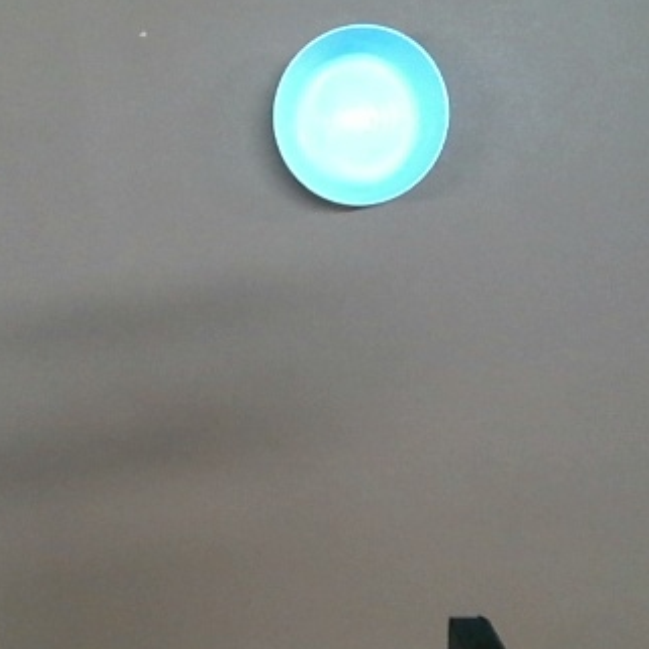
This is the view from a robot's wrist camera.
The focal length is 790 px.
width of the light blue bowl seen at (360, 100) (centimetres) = 12.2
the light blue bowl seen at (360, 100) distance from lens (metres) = 0.562
